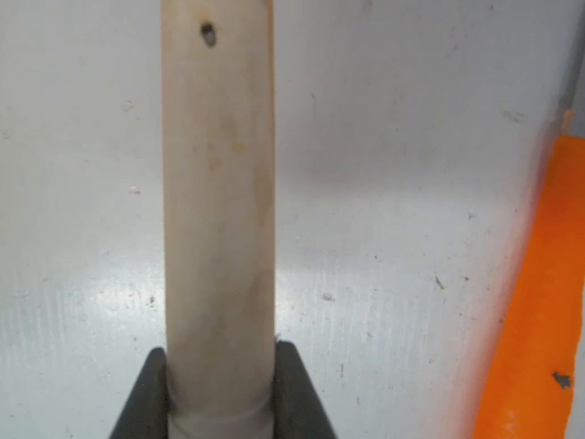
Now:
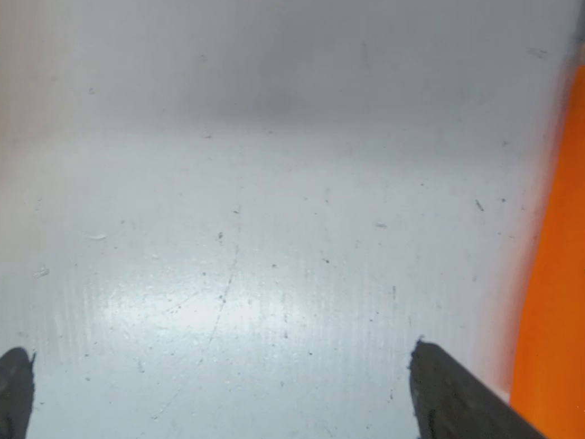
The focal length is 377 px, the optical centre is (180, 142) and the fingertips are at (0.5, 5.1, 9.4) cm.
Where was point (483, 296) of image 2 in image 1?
[440, 379]
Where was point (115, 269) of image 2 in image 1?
[37, 329]
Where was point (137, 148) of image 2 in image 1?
[59, 201]
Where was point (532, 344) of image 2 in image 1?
out of view
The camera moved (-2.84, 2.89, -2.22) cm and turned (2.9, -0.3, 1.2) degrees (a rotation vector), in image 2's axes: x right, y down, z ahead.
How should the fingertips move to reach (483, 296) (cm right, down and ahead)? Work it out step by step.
In image 1: (440, 379)
Lens distortion: small
With the camera's turn undone = (440, 379) rotated by (-2.9, 0.3, -1.2) degrees = (457, 402)
Shift in y = 402 - 296 = 106 px
Pixels from centre = 402 - 142 = 260 px
Depth = (focal length · move down - pixels from centre · move ahead) / shift = (377 · 2.89 - 260 · (-2.22)) / 106 = (1089.53 - (-577.2)) / 106 = 1666.73 / 106 = 15.7 cm
Right of the camera ≈ 12.6 cm
Down from the camera ≈ 6.0 cm
From the fingertips = (right, down, depth) - fingertips = (12.6, 6.0, 15.7) - (0.5, 5.1, 9.4) = (12.1, 0.9, 6.3) cm
If I closed now, would that point be between the fingertips? no
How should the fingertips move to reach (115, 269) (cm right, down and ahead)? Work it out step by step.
In image 1: (37, 329)
Lens distortion: small
With the camera's turn undone = (37, 329) rotated by (-2.9, 0.3, -1.2) degrees = (40, 356)
Shift in y = 356 - 269 = 87 px
Pixels from centre = 356 - 142 = 214 px
Depth = (focal length · move down - pixels from centre · move ahead) / shift = (377 · 2.89 - 214 · (-2.22)) / 87 = (1089.53 - (-475.08)) / 87 = 1564.61 / 87 = 18.0 cm
Right of the camera ≈ -3.1 cm
Down from the camera ≈ 5.6 cm
From the fingertips = (right, down, depth) - fingertips = (-3.1, 5.6, 18.0) - (0.5, 5.1, 9.4) = (-3.6, 0.5, 8.6) cm
If I closed now, would that point be between the fingertips? no
